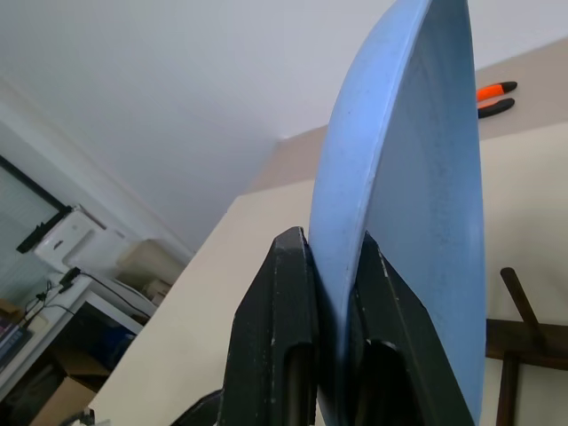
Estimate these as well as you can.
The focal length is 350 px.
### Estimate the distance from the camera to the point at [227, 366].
approx. 5.8 cm

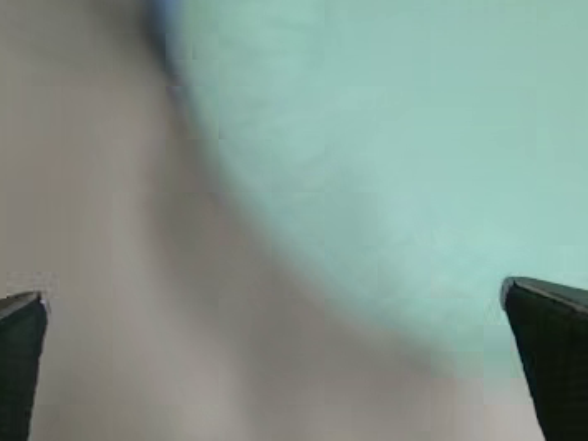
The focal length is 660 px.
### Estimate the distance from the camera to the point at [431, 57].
approx. 20.0 cm

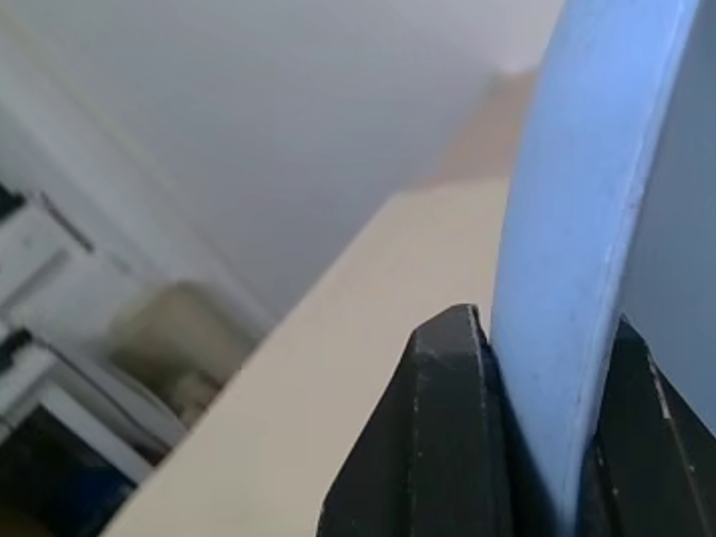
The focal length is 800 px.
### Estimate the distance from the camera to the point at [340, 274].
approx. 77.2 cm

